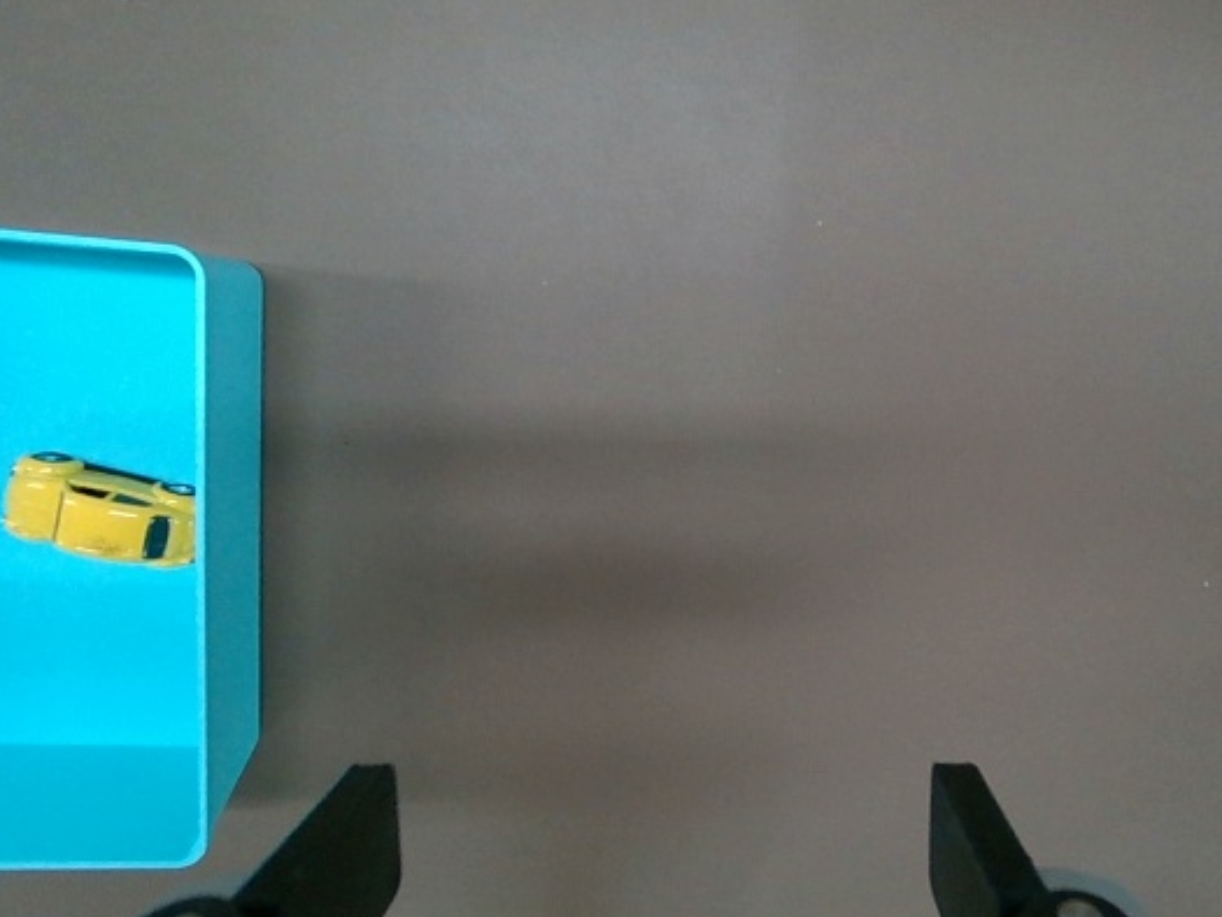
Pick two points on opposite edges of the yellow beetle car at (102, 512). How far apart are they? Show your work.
Real size ≈ 5.1 cm
Opposite edges: (92, 555), (114, 469)
Size in pixels = sqrt((114 - 92)^2 + (555 - 469)^2) = 89 px
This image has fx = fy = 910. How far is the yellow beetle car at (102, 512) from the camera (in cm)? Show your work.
Depth = focal length * real size / size in pixels = 910 * 5.1 / 89 = 52.1 cm
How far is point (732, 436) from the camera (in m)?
0.565
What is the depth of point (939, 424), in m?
0.580
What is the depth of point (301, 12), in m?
0.485
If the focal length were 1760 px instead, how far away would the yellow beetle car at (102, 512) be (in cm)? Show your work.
Depth = focal length * real size / size in pixels = 1760 * 5.1 / 89 = 100.9 cm
